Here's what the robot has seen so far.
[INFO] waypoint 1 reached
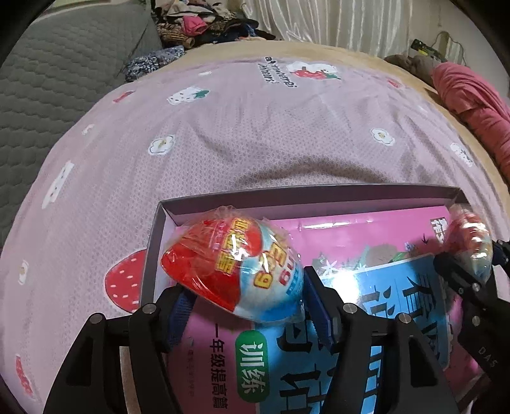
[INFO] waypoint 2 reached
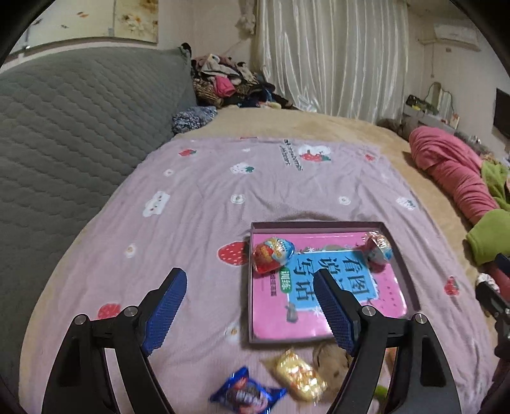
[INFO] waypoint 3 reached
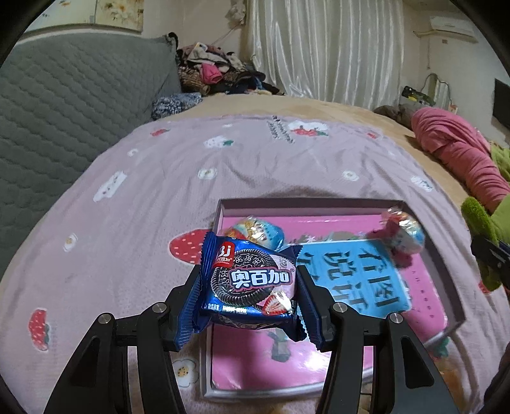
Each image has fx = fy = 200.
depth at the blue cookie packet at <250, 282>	0.10 m
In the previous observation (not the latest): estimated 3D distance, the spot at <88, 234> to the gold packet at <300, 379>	0.53 m
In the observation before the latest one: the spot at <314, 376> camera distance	0.18 m
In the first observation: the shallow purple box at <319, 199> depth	0.14 m
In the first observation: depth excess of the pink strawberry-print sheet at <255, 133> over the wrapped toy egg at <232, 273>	0.12 m
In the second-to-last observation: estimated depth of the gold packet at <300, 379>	0.18 m
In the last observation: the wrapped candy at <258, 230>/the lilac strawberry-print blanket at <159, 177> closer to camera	The wrapped candy
